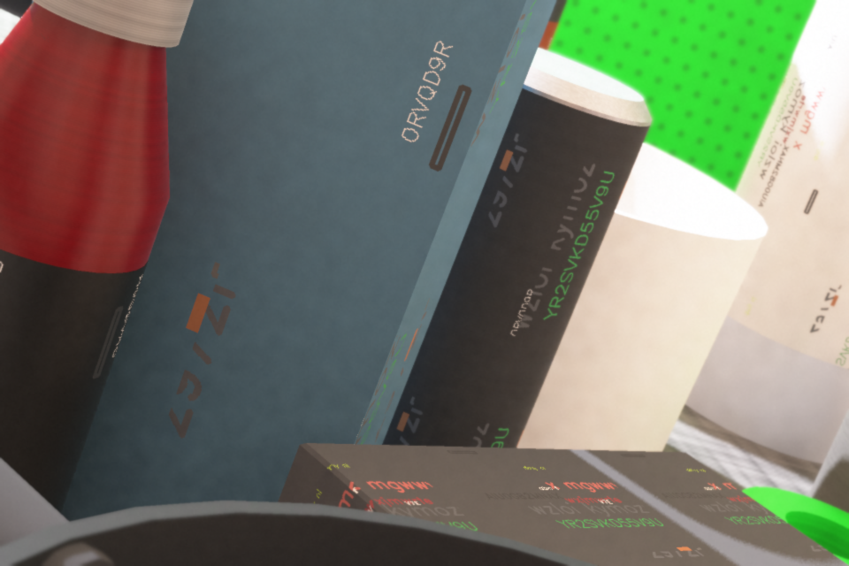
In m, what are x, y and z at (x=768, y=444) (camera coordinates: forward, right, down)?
(0.693, 0.134, 0.063)

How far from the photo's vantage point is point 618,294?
52.0cm

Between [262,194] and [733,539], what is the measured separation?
0.12 meters

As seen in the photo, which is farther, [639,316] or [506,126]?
[639,316]

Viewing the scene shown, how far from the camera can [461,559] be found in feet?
0.81

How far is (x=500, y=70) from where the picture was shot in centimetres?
35.3

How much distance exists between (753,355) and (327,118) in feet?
1.21

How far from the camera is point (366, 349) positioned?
367 millimetres

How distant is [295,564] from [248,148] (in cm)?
14.4

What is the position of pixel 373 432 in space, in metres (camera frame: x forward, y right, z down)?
(0.403, -0.011, 0.034)

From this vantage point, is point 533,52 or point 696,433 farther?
point 696,433

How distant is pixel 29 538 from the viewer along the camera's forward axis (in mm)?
199

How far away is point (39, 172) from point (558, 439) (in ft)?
0.81

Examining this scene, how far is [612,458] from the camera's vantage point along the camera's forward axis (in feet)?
1.33

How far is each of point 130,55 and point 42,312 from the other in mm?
50

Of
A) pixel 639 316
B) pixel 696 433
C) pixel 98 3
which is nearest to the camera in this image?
pixel 98 3

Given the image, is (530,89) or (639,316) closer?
(530,89)

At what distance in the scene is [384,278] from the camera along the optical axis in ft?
1.19

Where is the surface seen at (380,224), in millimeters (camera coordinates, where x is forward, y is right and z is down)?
(361, -9, -12)

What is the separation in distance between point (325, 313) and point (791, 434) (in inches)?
14.46

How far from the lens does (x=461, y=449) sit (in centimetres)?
37.5

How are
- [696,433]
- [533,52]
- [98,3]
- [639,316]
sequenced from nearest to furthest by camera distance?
[98,3] → [533,52] → [639,316] → [696,433]

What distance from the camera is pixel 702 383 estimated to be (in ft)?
2.31
